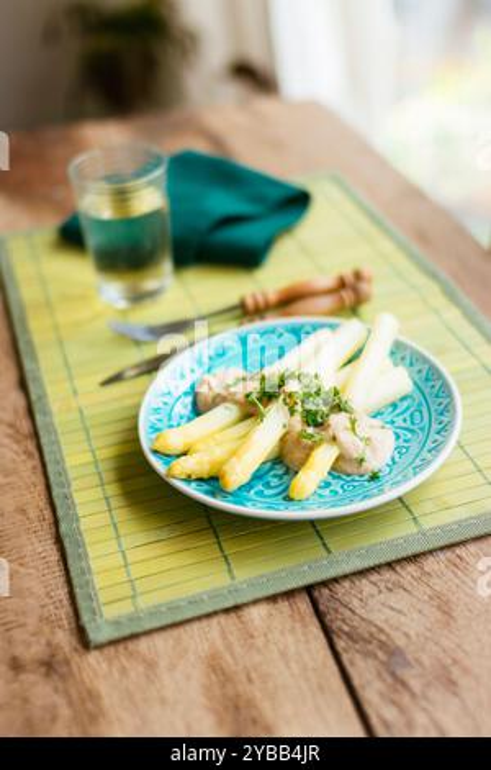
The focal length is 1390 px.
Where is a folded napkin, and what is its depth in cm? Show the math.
Location: (221, 210)
Edge pixels: (61, 226), (306, 207)
Size in the image = √((306 - 61)² + (226 - 207)²) = 246 px
Real size ≈ 20.6 cm
Depth = focal length × real size / size in the image = 1390 × 20.6 / 246 = 116.4 cm
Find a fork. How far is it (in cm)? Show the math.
Location: (247, 305)
Edge pixels: (117, 331), (369, 276)
Size in the image = √((369 - 117)² + (331 - 276)²) = 258 px
Real size ≈ 19.4 cm
Depth = focal length × real size / size in the image = 1390 × 19.4 / 258 = 104.5 cm
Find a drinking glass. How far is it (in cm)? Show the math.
Location: (125, 220)
Edge pixels: (113, 146), (138, 300)
Size in the image = √((138 - 113)² + (300 - 146)²) = 156 px
Real size ≈ 12.1 cm
Depth = focal length × real size / size in the image = 1390 × 12.1 / 156 = 107.8 cm
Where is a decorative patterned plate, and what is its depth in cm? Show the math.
Location: (270, 482)
Edge pixels: (143, 407), (454, 439)
Size in the image = √((454 - 143)² + (439 - 407)²) = 313 px
Real size ≈ 20.1 cm
Depth = focal length × real size / size in the image = 1390 × 20.1 / 313 = 89.3 cm
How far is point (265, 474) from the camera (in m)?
0.861
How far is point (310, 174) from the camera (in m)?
1.256
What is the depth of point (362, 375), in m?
0.901
